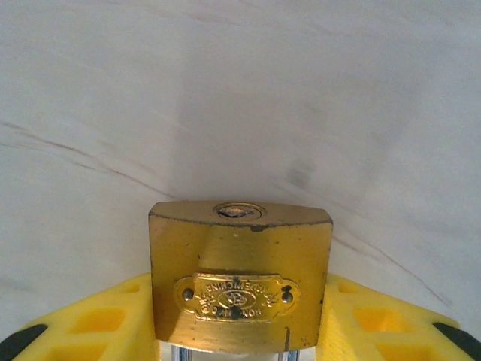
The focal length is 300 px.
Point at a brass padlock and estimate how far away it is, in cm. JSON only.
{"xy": [239, 268], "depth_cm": 7.1}
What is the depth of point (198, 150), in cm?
9.0
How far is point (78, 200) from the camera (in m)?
0.091
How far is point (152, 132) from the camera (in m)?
0.089
